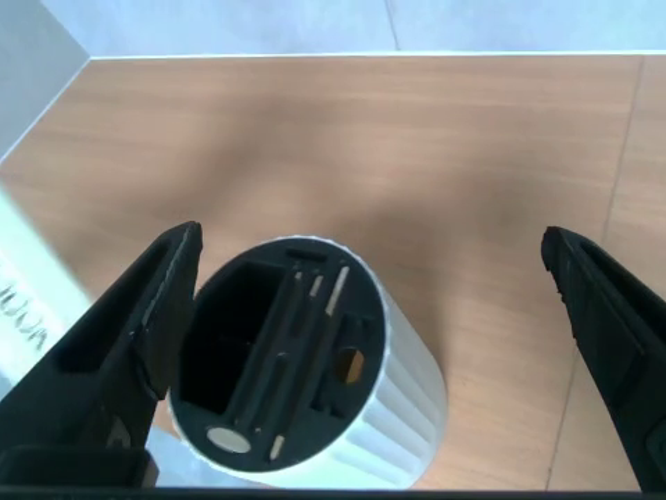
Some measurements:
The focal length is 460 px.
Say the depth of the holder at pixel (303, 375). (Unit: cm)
Approximately 25.6 centimeters.

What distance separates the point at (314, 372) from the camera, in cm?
Approximately 25.4 centimeters.

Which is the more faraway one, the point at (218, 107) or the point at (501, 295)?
The point at (218, 107).

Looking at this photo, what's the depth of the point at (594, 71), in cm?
Approximately 52.7 centimeters.

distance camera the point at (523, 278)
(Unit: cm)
Approximately 44.0 centimeters.

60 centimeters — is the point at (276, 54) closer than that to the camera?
No.

